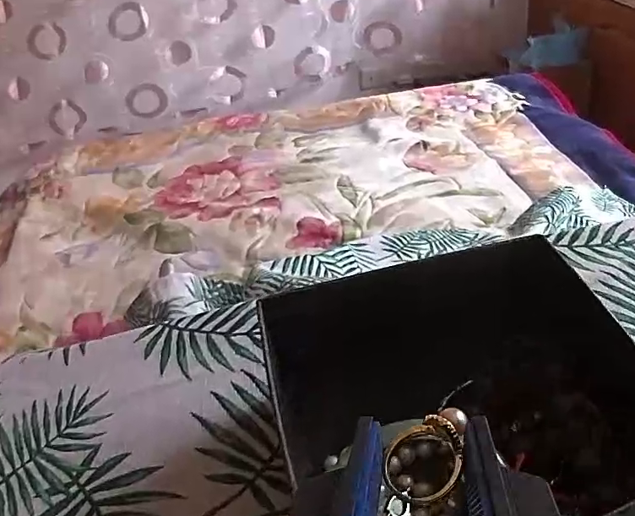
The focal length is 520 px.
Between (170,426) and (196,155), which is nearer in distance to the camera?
(170,426)

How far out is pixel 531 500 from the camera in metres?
0.080

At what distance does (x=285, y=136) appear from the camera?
121.3 centimetres

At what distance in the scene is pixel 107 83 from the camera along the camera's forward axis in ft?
5.902

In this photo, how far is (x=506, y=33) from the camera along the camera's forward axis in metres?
1.943

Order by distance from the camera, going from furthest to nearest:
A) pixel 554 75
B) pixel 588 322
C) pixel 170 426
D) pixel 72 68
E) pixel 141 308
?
pixel 72 68
pixel 554 75
pixel 141 308
pixel 170 426
pixel 588 322

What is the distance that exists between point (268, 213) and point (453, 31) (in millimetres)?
1426

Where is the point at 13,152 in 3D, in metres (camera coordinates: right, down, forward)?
(-1.254, -0.442, 1.828)

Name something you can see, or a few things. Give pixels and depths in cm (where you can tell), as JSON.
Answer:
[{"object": "gold ring", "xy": [423, 466]}, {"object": "palm-print bed cover", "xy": [29, 473], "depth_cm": 22.0}, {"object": "black box", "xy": [628, 350], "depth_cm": 15.9}]

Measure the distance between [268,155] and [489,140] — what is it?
19.10 inches

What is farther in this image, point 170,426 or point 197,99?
point 197,99

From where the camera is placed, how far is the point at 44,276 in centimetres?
82.5

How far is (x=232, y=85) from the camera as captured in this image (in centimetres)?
192.1

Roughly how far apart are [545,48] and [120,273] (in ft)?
4.976

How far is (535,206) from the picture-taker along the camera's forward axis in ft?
2.522

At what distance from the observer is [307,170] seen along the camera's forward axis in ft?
3.456

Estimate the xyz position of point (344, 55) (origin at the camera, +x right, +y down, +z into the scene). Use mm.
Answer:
(78, -795, 1936)

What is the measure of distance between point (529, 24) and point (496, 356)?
7.081 feet
